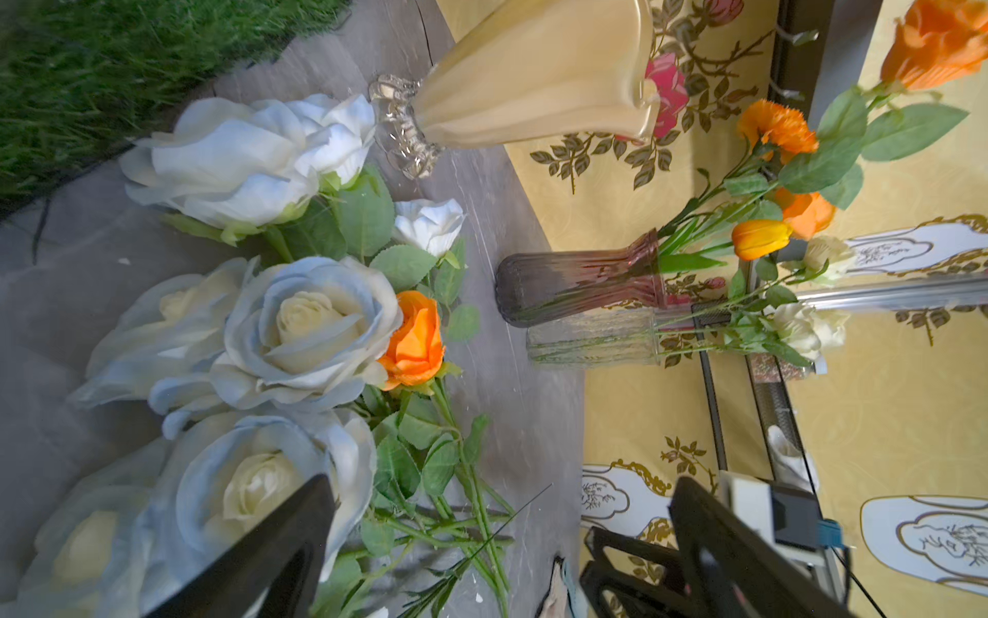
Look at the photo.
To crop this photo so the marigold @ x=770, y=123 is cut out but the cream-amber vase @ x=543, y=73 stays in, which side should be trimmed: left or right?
right

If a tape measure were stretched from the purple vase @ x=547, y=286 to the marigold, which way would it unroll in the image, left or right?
right

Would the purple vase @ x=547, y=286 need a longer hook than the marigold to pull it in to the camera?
yes

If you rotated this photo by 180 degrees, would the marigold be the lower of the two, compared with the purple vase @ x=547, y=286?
yes

